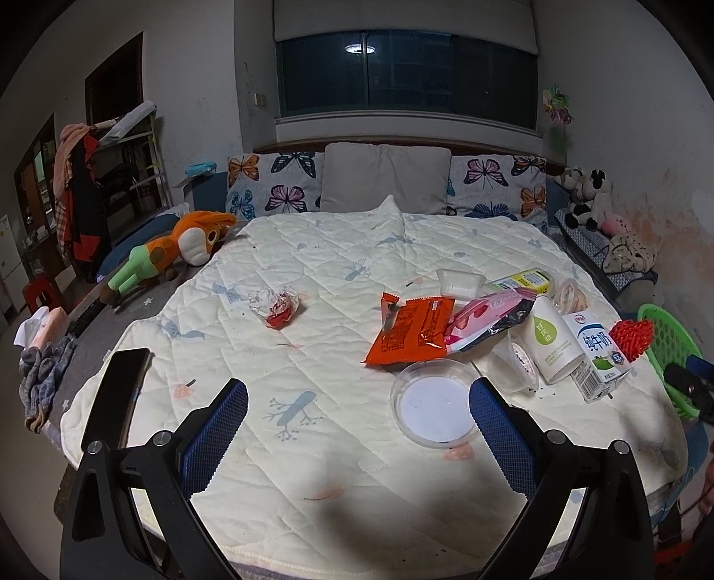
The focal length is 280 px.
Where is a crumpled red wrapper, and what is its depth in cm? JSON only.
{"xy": [274, 303], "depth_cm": 31.9}
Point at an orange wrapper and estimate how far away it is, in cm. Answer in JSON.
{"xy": [413, 329], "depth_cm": 27.8}
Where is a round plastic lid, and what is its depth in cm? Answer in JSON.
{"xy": [430, 408], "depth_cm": 23.8}
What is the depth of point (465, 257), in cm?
46.6
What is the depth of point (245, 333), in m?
0.336
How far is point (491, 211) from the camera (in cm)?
111.2
